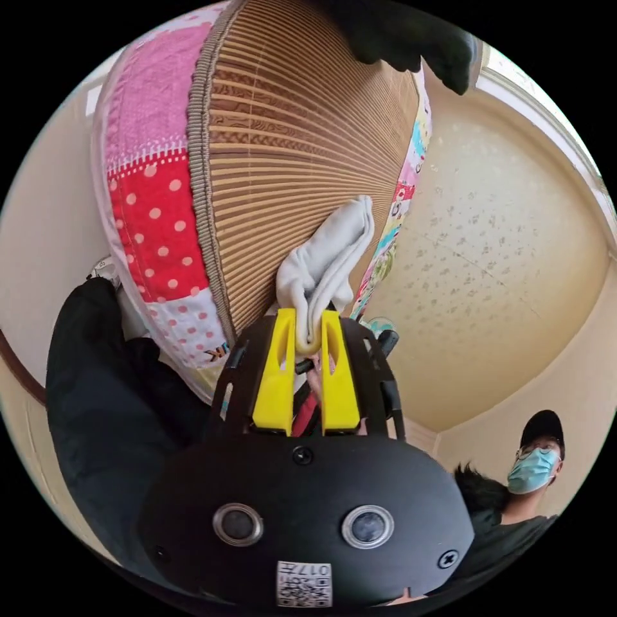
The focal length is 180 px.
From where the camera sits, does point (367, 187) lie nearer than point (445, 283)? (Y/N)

Y

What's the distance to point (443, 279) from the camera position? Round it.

133cm

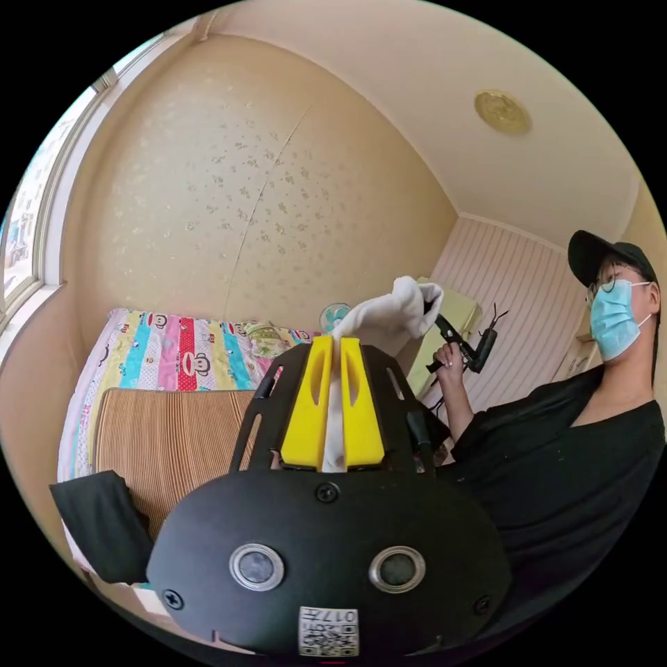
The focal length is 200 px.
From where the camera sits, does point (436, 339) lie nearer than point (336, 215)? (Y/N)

N

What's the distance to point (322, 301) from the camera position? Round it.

190cm

